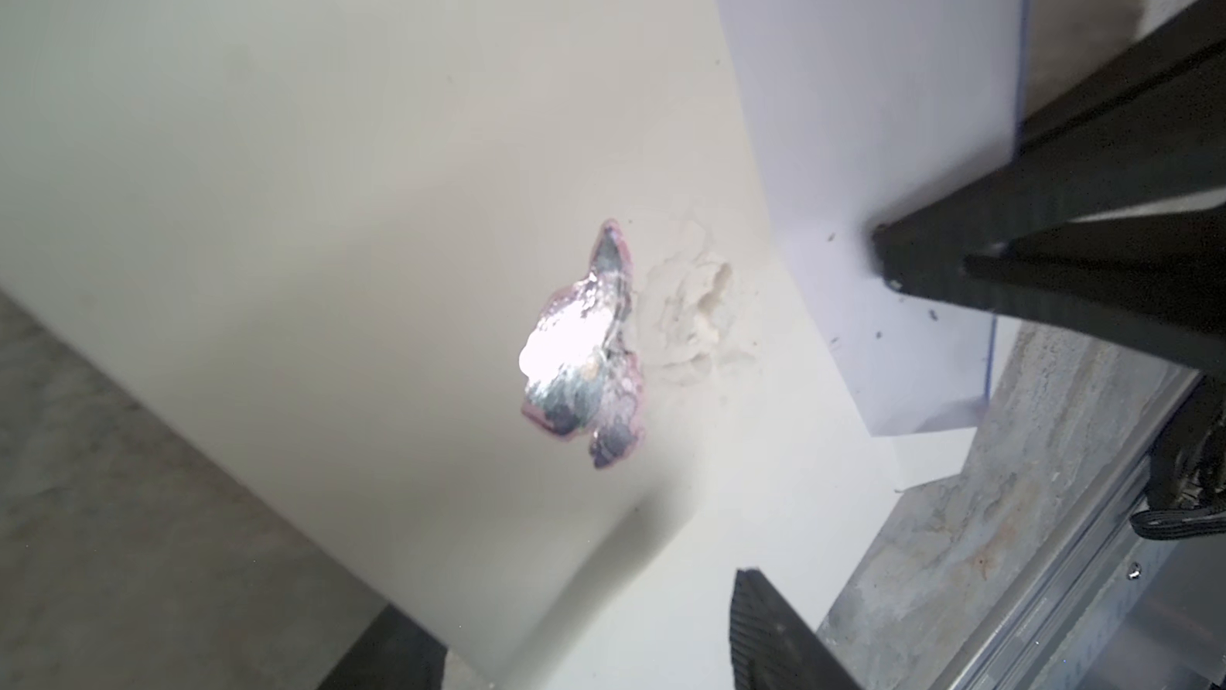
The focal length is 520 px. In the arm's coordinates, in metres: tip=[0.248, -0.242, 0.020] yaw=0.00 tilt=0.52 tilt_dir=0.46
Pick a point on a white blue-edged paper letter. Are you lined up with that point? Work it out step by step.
White blue-edged paper letter: pixel (865, 121)
Going straight down, the gripper lands at: (569, 562)
Error right in the picture ≈ 0.056 m
Error up in the picture ≈ 0.077 m
Picture right, in the arm's axes = (cos(yaw), sin(yaw)) = (cos(0.00), sin(0.00)) = (1.000, 0.000)
Picture up, in the arm's axes = (-sin(yaw), cos(yaw)) = (0.000, 1.000)
Move = error right × picture right + error up × picture up = 0.056 × (1.000, 0.000) + 0.077 × (0.000, 1.000) = (0.056, 0.077) m
New position = tip + move = (0.248, -0.242) + (0.056, 0.077) = (0.304, -0.165) m
Length of the move = √(0.056² + 0.077²) = 0.095 m
Lined up (within 0.02 m)? 0.095 ≥ 0.02, so no
